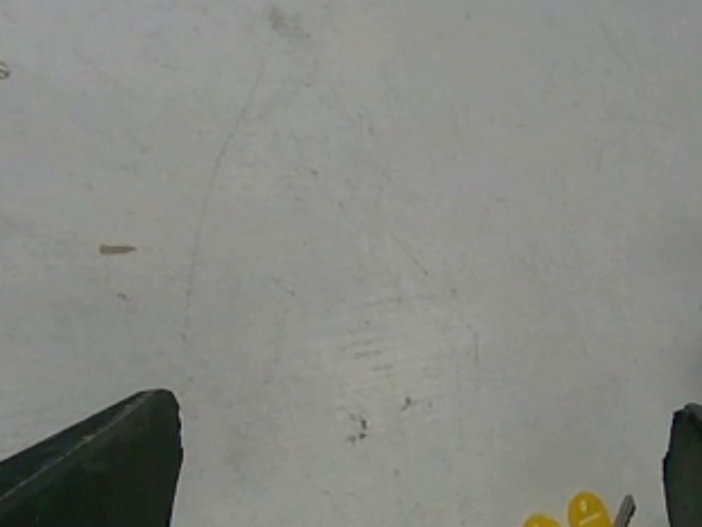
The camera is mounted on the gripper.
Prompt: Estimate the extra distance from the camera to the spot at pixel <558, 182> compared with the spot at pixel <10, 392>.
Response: ~16.1 cm

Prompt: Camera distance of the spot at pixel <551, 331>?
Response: ~41.8 cm

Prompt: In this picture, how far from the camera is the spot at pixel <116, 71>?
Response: ~34.3 cm

